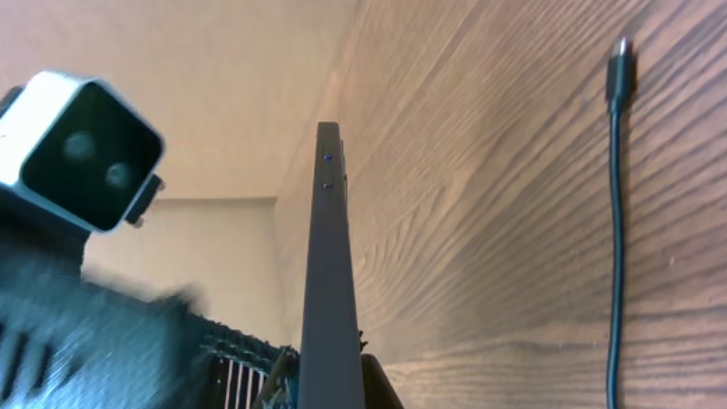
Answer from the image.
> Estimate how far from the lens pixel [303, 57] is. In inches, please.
22.7
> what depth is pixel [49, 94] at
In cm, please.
14.2
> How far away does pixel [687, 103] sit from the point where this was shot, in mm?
192
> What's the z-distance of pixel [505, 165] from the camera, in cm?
29.5
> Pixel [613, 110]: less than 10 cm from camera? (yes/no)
No
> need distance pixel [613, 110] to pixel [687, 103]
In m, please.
0.031
